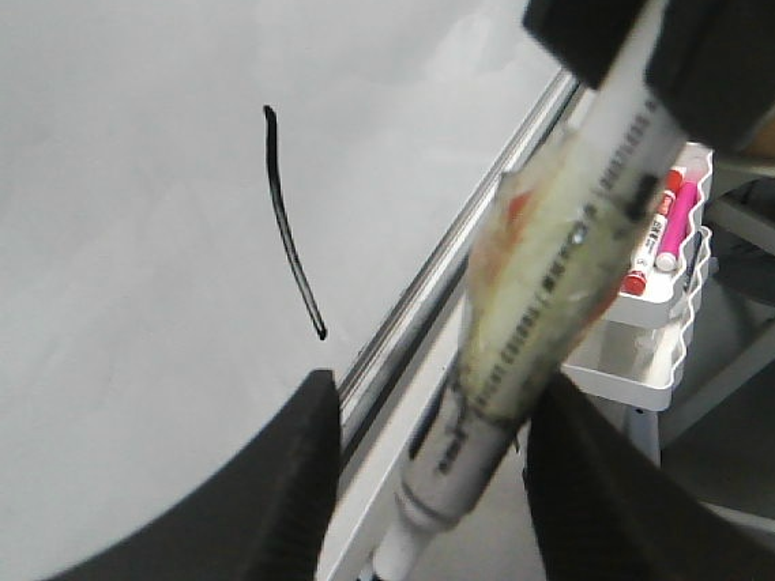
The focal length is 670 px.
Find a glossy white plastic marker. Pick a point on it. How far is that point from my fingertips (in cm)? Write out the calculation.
Where the fingertips would meet: at (434, 418), depth ≈ 11.6 cm
Glossy white plastic marker: at (567, 221), depth ≈ 9.4 cm
Forward = object depth − fingertip depth = 9.4 − 11.6 = -2.2 cm
Right of the fingertips ≈ 1.9 cm
Down from the fingertips ≈ -3.4 cm
Distance = √(forward² + right² + down²) = √((-2.2)² + 1.9² + (-3.4)²) = 4.5 cm
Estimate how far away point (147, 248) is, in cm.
16.7
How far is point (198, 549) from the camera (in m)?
0.06
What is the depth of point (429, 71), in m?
0.28
